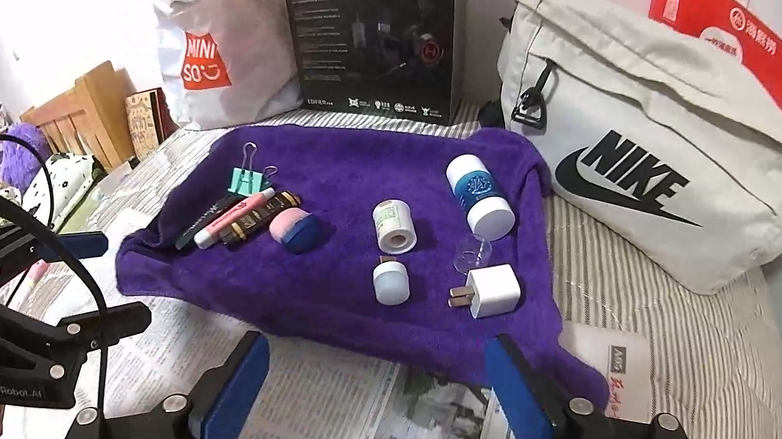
Q: To bring the white charger plug over to the blue-and-white bottle, does the robot need to move it down or up in the image?
Options: down | up
A: up
Q: From this view, does the small white jar appear narrower than 50 mm?
Options: No | Yes
A: Yes
Q: Which horizontal direction does the white charger plug take toward the pink-and-blue case @ (295, 226) in this image, right or left?
Options: left | right
A: left
